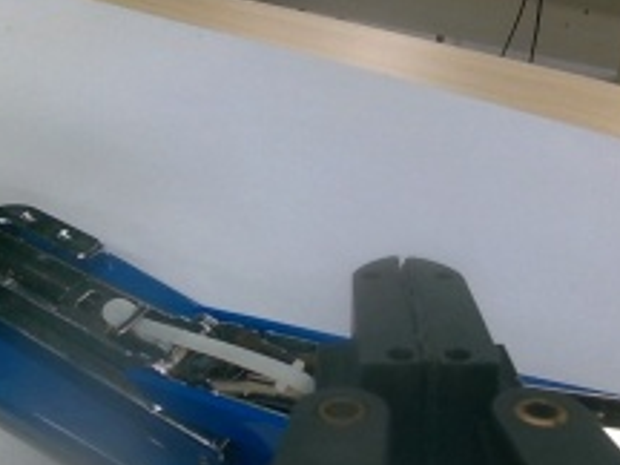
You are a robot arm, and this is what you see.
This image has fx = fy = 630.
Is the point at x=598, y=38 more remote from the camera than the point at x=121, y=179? Yes
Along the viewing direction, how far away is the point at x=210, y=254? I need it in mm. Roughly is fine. About 213 mm.
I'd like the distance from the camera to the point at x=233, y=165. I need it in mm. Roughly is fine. That's 255 mm.
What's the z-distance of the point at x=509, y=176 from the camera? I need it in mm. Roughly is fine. Roughly 244 mm from the viewpoint.
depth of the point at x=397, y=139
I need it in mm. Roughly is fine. It's about 268 mm away.
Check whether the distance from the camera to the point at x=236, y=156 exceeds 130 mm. Yes
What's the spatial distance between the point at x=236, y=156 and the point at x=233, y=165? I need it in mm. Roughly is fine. That's roughly 6 mm.
